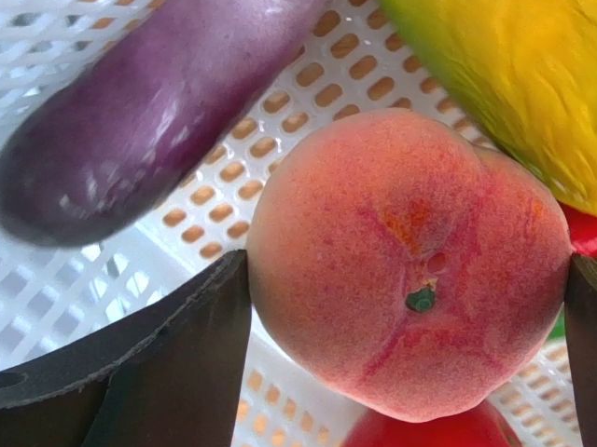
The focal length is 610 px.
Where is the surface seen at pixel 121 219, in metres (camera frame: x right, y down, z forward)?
(-0.054, -0.002, 0.205)

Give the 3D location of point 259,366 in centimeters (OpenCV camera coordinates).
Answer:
(-1.5, 6.0, 26.7)

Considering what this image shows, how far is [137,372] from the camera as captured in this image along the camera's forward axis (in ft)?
0.289

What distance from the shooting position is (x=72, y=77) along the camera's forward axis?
0.647ft

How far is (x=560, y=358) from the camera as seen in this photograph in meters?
0.260

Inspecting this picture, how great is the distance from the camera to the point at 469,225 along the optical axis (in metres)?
0.124

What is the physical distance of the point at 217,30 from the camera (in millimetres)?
168

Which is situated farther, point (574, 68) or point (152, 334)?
point (574, 68)

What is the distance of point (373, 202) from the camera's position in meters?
0.125

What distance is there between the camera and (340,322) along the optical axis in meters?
0.129

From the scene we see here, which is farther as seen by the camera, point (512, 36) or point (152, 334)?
point (512, 36)

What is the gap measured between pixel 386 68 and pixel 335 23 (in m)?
0.023

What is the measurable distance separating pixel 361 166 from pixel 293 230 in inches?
0.78

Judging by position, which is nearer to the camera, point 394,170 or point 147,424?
point 147,424

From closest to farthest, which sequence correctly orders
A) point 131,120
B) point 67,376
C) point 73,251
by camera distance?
1. point 67,376
2. point 131,120
3. point 73,251

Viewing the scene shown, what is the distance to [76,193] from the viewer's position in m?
0.194

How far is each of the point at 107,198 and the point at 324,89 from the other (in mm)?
78

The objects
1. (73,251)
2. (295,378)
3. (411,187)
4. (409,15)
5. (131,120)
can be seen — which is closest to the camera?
(411,187)

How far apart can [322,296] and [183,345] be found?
0.035 meters

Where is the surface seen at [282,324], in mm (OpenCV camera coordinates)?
(-3, 22, 135)

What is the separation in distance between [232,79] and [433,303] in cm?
8.8

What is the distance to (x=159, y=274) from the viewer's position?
25.3 centimetres

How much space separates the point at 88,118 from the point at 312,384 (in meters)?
0.155
